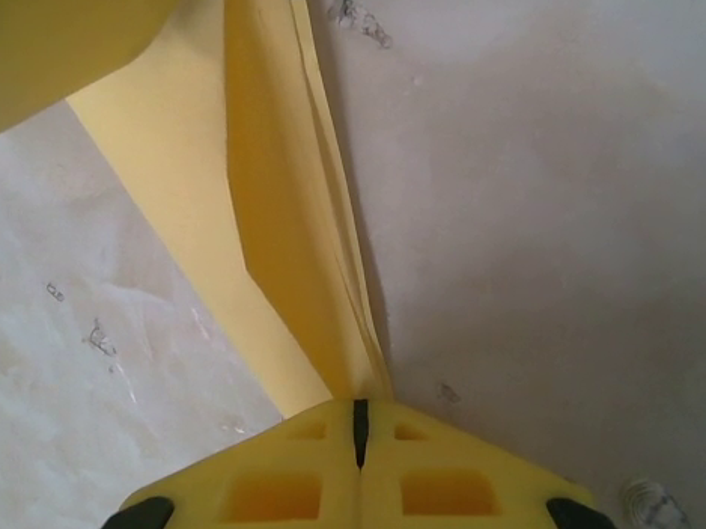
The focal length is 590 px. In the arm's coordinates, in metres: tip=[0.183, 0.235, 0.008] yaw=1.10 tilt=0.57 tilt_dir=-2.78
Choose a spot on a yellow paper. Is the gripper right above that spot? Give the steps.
Yellow paper: at (214, 128)
Going straight down, the gripper lands at: (370, 427)
Gap right in the picture ≈ -0.024 m
Gap up in the picture ≈ 0.048 m
Picture right, in the arm's axes = (cos(yaw), sin(yaw)) = (cos(1.10), sin(1.10)) = (0.454, 0.891)
Picture up, in the arm's axes = (-sin(yaw), cos(yaw)) = (-0.891, 0.454)
Move = gap right × picture right + gap up × picture up = -0.024 × (0.454, 0.891) + 0.048 × (-0.891, 0.454) = (-0.054, 0.000) m
Target = tip + move = (0.183, 0.235) + (-0.054, 0.000) = (0.129, 0.235) m
Length of the move = √((-0.054)² + 0.000²) = 0.054 m
Lined up (within 0.02 m)? 0.054 ≥ 0.02, so no
